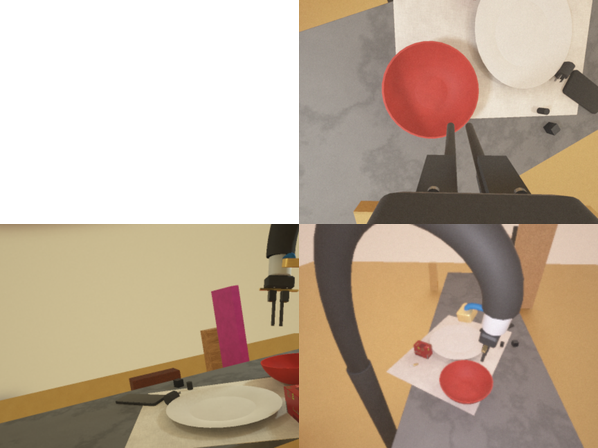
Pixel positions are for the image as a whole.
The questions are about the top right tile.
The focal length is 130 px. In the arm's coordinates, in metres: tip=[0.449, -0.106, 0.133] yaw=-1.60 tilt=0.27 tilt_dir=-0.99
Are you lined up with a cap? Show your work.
Cap: pixel (543, 111)
Where the gripper would land: (441, 110)
Error right in the image ≈ 0.260 m
Error up in the image ≈ -0.004 m
Image right, in the arm's axes = (cos(yaw), sin(yaw)) = (cos(-1.60), sin(-1.60)) = (-0.029, -1.000)
Image up, in the arm's axes = (-sin(yaw), cos(yaw)) = (1.000, -0.029)
Move = error right · image right + error up · image up = 0.260 · (-0.029, -1.000) + (-0.004) · (1.000, -0.029) = (-0.012, -0.260) m
New position = tip + move = (0.449, -0.106) + (-0.012, -0.260) = (0.437, -0.366) m
Distance to move = √((-0.012)² + (-0.260)²) = 0.260 m
Lined up (within 0.02 m)? 0.260 ≥ 0.02, so no
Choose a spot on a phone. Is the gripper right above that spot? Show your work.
Phone: pixel (582, 91)
Where the gripper would land: (441, 110)
Error right in the image ≈ 0.398 m
Error up in the image ≈ 0.047 m
Image right, in the arm's axes = (cos(yaw), sin(yaw)) = (cos(-1.60), sin(-1.60)) = (-0.029, -1.000)
Image up, in the arm's axes = (-sin(yaw), cos(yaw)) = (1.000, -0.029)
Move = error right · image right + error up · image up = 0.398 · (-0.029, -1.000) + 0.047 · (1.000, -0.029) = (0.035, -0.399) m
New position = tip + move = (0.449, -0.106) + (0.035, -0.399) = (0.484, -0.505) m
Distance to move = √(0.035² + (-0.399)²) = 0.401 m
Lined up (within 0.02 m)? 0.401 ≥ 0.02, so no
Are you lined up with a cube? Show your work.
Cube: pixel (552, 128)
Where the gripper would land: (441, 110)
Error right in the image ≈ 0.292 m
Error up in the image ≈ -0.051 m
Image right, in the arm's axes = (cos(yaw), sin(yaw)) = (cos(-1.60), sin(-1.60)) = (-0.029, -1.000)
Image up, in the arm's axes = (-sin(yaw), cos(yaw)) = (1.000, -0.029)
Move = error right · image right + error up · image up = 0.292 · (-0.029, -1.000) + (-0.051) · (1.000, -0.029) = (-0.059, -0.291) m
New position = tip + move = (0.449, -0.106) + (-0.059, -0.291) = (0.390, -0.397) m
Distance to move = √((-0.059)² + (-0.291)²) = 0.297 m
Lined up (within 0.02 m)? 0.297 ≥ 0.02, so no
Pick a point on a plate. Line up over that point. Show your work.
Plate: pixel (523, 39)
Where the gripper would land: (441, 110)
Error right in the image ≈ 0.199 m
Error up in the image ≈ 0.169 m
Image right, in the arm's axes = (cos(yaw), sin(yaw)) = (cos(-1.60), sin(-1.60)) = (-0.029, -1.000)
Image up, in the arm's axes = (-sin(yaw), cos(yaw)) = (1.000, -0.029)
Move = error right · image right + error up · image up = 0.199 · (-0.029, -1.000) + 0.169 · (1.000, -0.029) = (0.163, -0.204) m
New position = tip + move = (0.449, -0.106) + (0.163, -0.204) = (0.612, -0.310) m
Distance to move = √(0.163² + (-0.204)²) = 0.261 m
Lined up already (within 0.02 m)? 0.261 ≥ 0.02, so no
